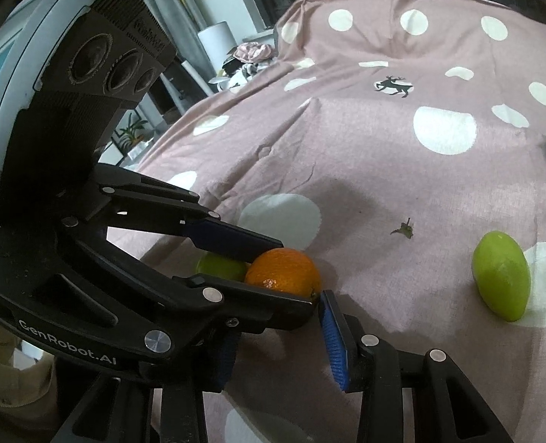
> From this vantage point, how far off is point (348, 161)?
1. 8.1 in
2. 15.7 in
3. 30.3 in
1.
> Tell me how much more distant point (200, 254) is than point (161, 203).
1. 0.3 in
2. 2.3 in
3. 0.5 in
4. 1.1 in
2.
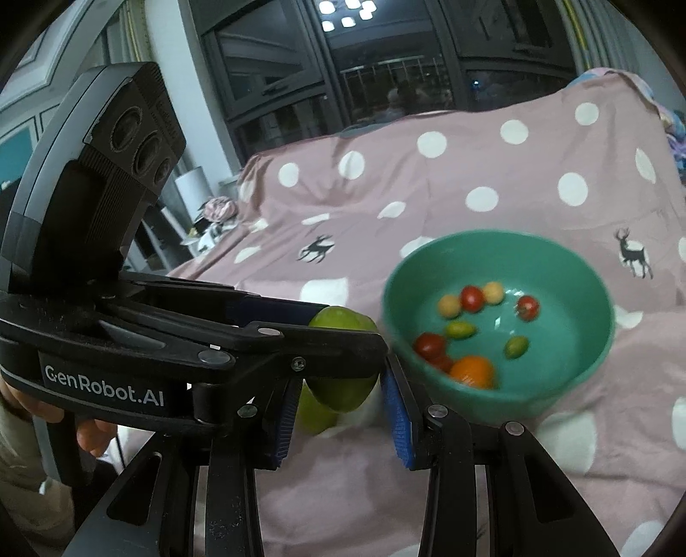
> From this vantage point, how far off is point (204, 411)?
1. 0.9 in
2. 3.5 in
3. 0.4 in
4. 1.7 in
4.
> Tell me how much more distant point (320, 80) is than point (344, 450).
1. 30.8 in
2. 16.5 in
1.
